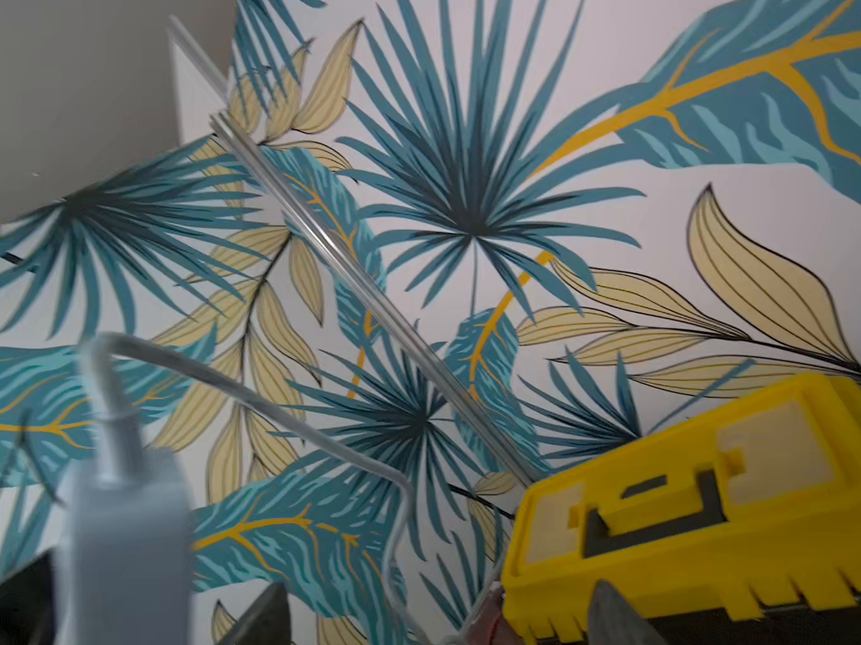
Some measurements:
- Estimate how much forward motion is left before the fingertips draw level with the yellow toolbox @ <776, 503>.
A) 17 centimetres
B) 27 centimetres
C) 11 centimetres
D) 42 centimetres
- A)
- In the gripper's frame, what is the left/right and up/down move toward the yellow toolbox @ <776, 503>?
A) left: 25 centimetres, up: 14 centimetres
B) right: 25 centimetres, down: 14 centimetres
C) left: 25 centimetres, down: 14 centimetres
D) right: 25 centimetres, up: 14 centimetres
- B)
